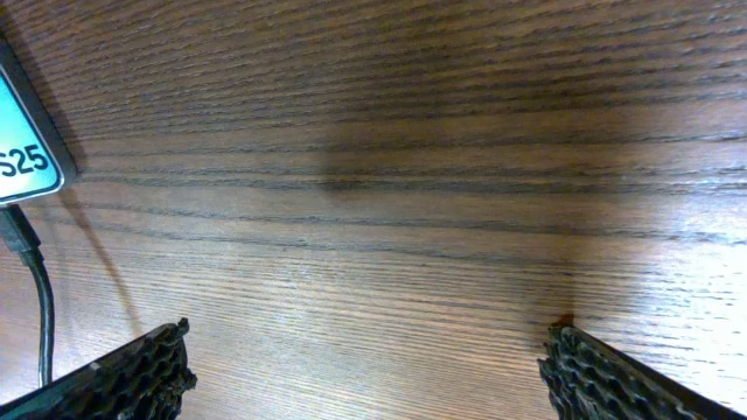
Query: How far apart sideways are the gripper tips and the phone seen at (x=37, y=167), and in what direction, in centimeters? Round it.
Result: 12 cm left
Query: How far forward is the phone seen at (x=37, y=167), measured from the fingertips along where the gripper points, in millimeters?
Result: ~59 mm
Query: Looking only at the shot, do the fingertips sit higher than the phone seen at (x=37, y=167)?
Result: no
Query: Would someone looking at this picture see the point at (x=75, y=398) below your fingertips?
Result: yes
